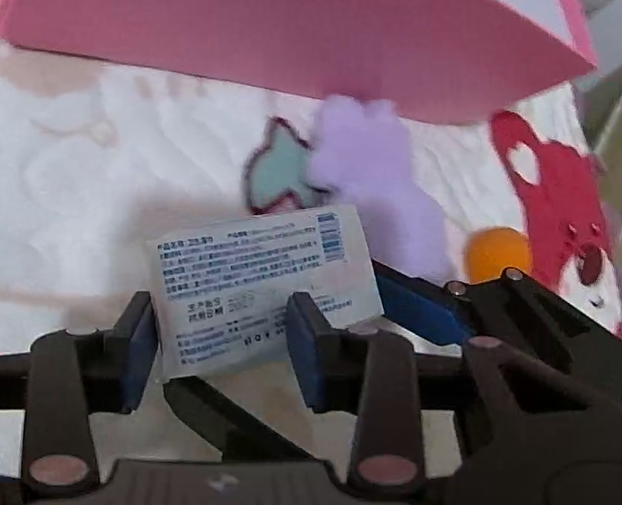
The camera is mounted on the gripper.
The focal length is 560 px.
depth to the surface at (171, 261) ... 14.5cm.
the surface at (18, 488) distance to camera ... 5.9cm.
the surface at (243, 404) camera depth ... 20.8cm.
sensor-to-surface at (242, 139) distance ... 23.4cm.
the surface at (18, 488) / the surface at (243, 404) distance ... 15.2cm.
